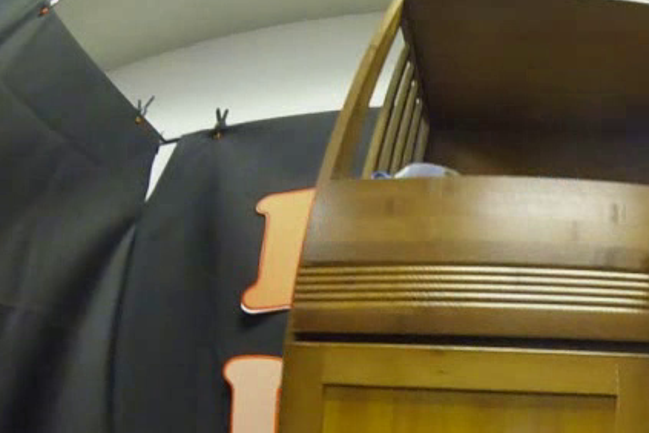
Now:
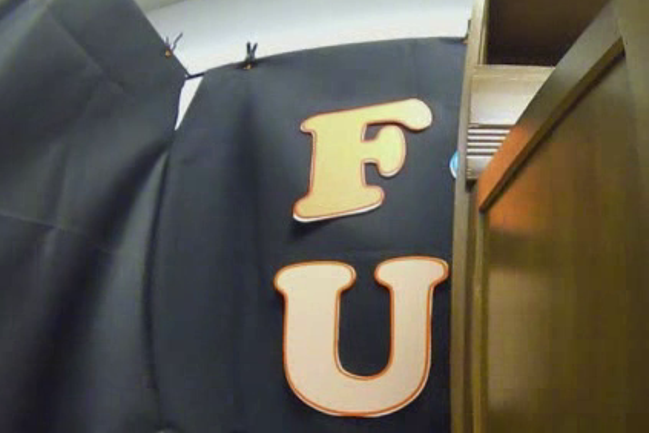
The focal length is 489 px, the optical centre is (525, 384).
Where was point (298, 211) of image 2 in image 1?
[246, 300]
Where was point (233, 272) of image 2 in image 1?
[191, 354]
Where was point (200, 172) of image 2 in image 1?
[164, 249]
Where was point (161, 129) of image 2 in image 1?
[130, 202]
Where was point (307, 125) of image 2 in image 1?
[262, 205]
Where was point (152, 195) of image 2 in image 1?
[118, 271]
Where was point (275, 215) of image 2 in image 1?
[228, 301]
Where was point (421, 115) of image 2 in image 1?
hidden
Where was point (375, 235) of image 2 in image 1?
hidden
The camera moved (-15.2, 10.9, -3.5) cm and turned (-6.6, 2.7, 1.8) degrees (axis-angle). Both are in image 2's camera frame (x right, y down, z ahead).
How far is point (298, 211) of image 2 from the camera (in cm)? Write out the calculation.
In image 1: (246, 300)
Lens distortion: too large to triangulate
Estimated depth ≈ 81.4 cm
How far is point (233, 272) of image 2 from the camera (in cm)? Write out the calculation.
In image 1: (191, 354)
Lens distortion: too large to triangulate
Estimated depth ≈ 83.3 cm
